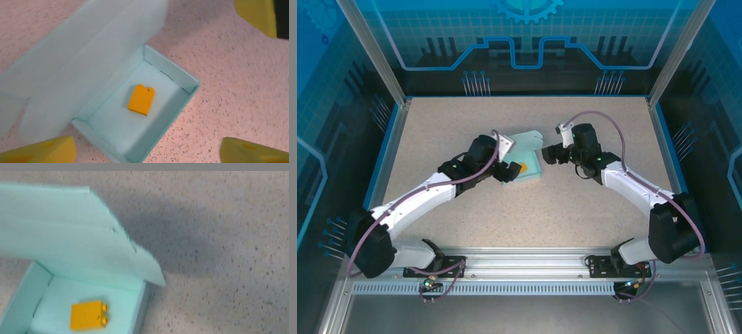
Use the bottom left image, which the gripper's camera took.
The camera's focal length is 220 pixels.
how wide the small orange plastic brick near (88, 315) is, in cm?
4.2
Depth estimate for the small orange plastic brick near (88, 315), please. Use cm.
25.7
